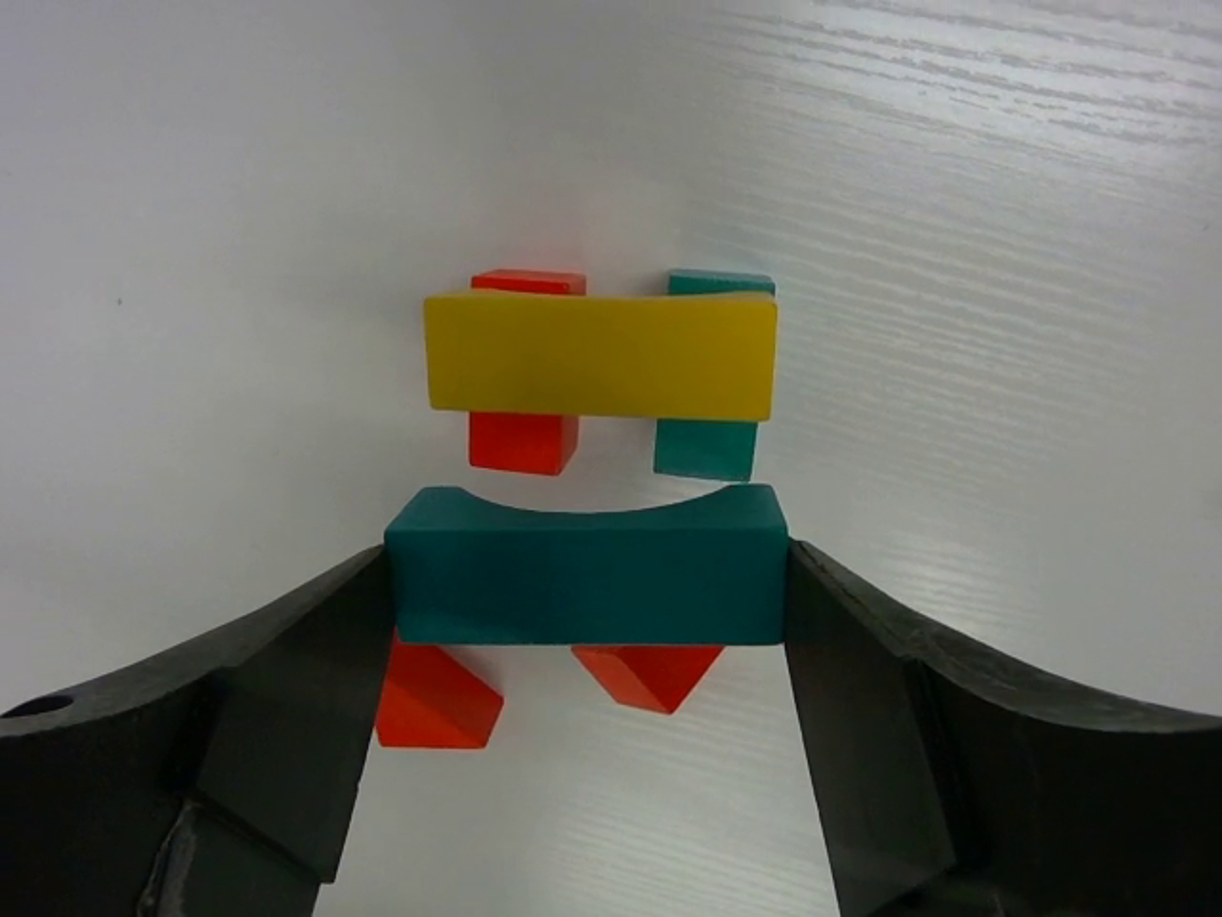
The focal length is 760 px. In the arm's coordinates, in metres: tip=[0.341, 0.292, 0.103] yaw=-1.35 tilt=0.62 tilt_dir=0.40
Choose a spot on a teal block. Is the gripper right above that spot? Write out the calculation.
Teal block: pixel (690, 572)
Going straight down, the gripper lands at: (588, 561)
Offset right in the picture ≈ 0.019 m
Offset up in the picture ≈ 0.000 m
Picture right, in the arm's axes = (cos(yaw), sin(yaw)) = (cos(-1.35), sin(-1.35)) = (0.219, -0.976)
Picture up, in the arm's axes = (-sin(yaw), cos(yaw)) = (0.976, 0.219)
Move = offset right × picture right + offset up × picture up = 0.019 × (0.219, -0.976) + 0.000 × (0.976, 0.219) = (0.004, -0.019) m
Goal = tip + move = (0.341, 0.292) + (0.004, -0.019) = (0.345, 0.273) m
Distance to move = √(0.004² + (-0.019)²) = 0.019 m
Lined up (within 0.02 m)? 0.019 < 0.02, so yes
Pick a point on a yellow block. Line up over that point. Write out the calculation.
Yellow block: pixel (684, 358)
Going straight down, the gripper lands at: (588, 561)
Offset right in the picture ≈ 0.018 m
Offset up in the picture ≈ 0.037 m
Picture right, in the arm's axes = (cos(yaw), sin(yaw)) = (cos(-1.35), sin(-1.35)) = (0.219, -0.976)
Picture up, in the arm's axes = (-sin(yaw), cos(yaw)) = (0.976, 0.219)
Move = offset right × picture right + offset up × picture up = 0.018 × (0.219, -0.976) + 0.037 × (0.976, 0.219) = (0.040, -0.009) m
Goal = tip + move = (0.341, 0.292) + (0.040, -0.009) = (0.381, 0.283) m
Distance to move = √(0.040² + (-0.009)²) = 0.041 m
Lined up to begin with (within 0.02 m)? 0.041 ≥ 0.02, so no
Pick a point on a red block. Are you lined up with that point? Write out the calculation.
Red block: pixel (434, 705)
Going straight down, the gripper lands at: (588, 561)
Offset right in the picture ≈ -0.058 m
Offset up in the picture ≈ -0.073 m
Picture right, in the arm's axes = (cos(yaw), sin(yaw)) = (cos(-1.35), sin(-1.35)) = (0.219, -0.976)
Picture up, in the arm's axes = (-sin(yaw), cos(yaw)) = (0.976, 0.219)
Move = offset right × picture right + offset up × picture up = -0.058 × (0.219, -0.976) + (-0.073) × (0.976, 0.219) = (-0.084, 0.041) m
Goal = tip + move = (0.341, 0.292) + (-0.084, 0.041) = (0.257, 0.333) m
Distance to move = √((-0.084)² + 0.041²) = 0.093 m
Lined up (within 0.02 m)? 0.093 ≥ 0.02, so no
